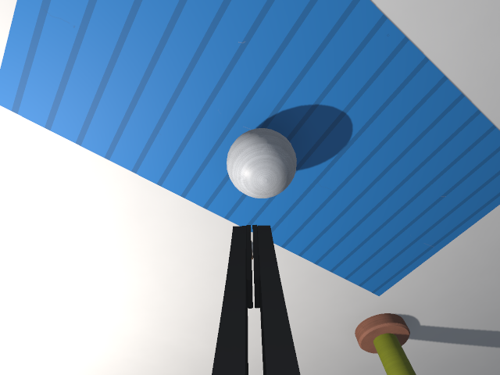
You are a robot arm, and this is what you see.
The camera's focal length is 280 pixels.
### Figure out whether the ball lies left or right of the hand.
right

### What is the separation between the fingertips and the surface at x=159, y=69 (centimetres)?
approx. 21.1 centimeters

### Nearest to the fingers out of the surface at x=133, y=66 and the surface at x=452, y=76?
the surface at x=133, y=66

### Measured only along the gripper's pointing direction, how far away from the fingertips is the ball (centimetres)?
approx. 12.4 centimeters

